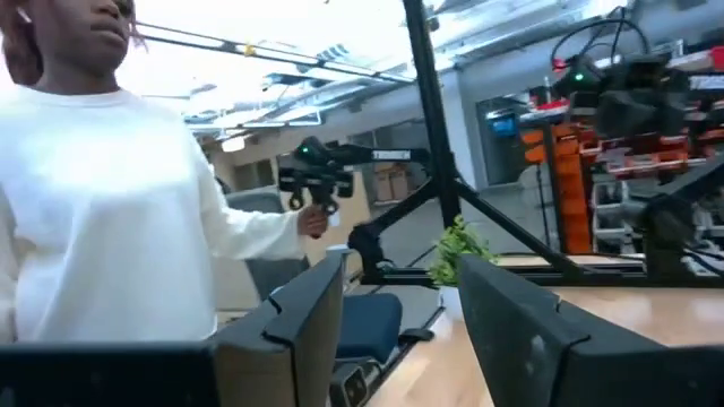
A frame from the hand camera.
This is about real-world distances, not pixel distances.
[INFO] Euclidean distance pixel (59, 42) to pixel (451, 371): 797 mm
[INFO] range offset pixel (566, 286) behind pixel (451, 371): 185 mm
[INFO] depth at pixel (371, 327): 1353 mm
[INFO] viewer distance to pixel (59, 42): 590 mm
[INFO] pixel (596, 347) camera depth: 56 mm
